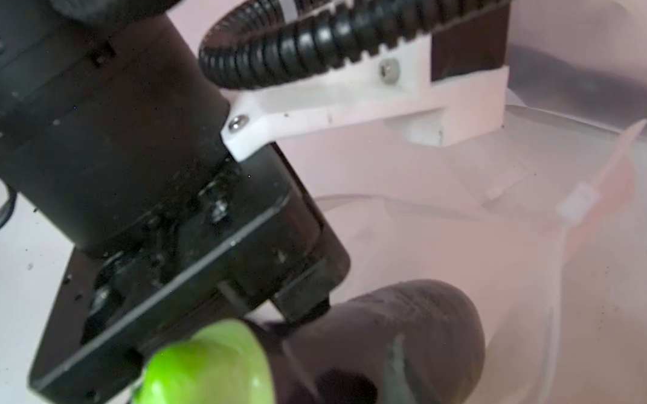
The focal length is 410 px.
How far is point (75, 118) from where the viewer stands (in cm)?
8.2

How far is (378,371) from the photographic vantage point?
0.319ft

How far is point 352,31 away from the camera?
0.069 metres

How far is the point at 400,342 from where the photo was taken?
0.102 metres

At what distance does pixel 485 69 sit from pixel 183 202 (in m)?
0.097

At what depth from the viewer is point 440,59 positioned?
4.69 inches

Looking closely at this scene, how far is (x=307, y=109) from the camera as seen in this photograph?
0.332 feet

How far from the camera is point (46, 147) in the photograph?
8.3cm

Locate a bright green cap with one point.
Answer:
(212, 398)

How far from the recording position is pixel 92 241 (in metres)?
0.096

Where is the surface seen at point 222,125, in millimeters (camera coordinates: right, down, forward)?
(-26, -19, 101)

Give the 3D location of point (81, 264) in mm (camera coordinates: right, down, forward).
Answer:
(-62, 15, 101)

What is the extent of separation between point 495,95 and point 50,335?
0.134 metres

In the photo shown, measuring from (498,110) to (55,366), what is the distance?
133 mm
